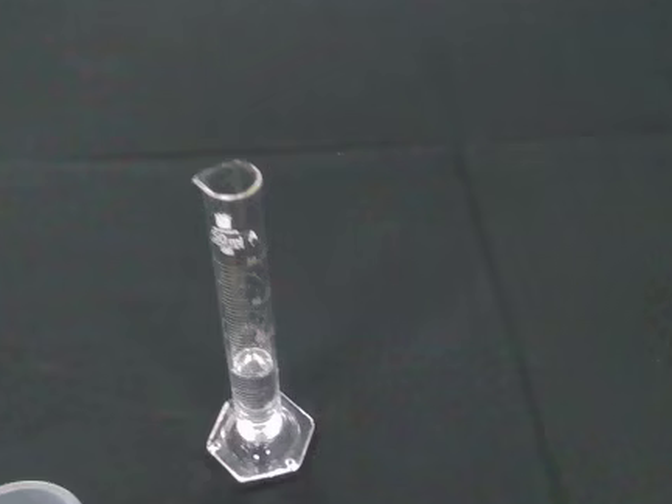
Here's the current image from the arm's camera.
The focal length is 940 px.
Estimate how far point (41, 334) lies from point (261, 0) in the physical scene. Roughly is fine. 45 cm
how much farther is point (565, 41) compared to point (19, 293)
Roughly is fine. 23 cm
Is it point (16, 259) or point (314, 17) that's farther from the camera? point (314, 17)
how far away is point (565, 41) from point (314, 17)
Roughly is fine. 24 cm
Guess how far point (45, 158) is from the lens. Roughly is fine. 76 cm
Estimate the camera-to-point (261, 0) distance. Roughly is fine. 94 cm
